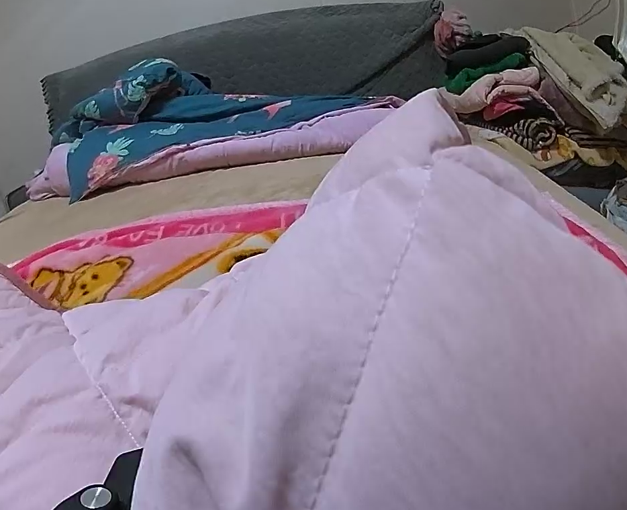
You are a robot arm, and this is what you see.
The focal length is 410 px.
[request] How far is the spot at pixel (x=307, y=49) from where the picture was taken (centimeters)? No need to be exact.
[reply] 185 centimeters.
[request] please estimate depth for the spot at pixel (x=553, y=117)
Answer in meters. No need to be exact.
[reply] 1.38 meters.
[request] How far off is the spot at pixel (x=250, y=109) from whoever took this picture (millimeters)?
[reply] 1407 millimeters.
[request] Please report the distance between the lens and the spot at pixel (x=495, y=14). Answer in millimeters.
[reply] 1844 millimeters.
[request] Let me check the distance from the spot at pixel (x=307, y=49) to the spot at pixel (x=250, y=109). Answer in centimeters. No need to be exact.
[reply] 69 centimeters.
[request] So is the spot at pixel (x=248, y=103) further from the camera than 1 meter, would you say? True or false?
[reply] True.
